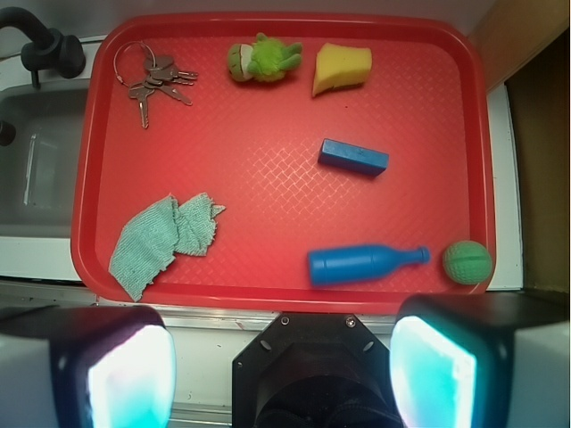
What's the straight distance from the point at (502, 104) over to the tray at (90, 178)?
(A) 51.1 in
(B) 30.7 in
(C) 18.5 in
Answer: C
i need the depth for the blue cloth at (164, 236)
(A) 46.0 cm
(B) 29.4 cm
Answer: B
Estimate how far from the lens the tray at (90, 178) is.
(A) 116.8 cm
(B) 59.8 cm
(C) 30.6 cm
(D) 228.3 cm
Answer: C
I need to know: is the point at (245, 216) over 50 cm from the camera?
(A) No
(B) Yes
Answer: A
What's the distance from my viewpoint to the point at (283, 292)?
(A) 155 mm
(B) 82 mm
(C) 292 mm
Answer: C
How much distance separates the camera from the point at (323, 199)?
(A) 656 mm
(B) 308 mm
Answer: B
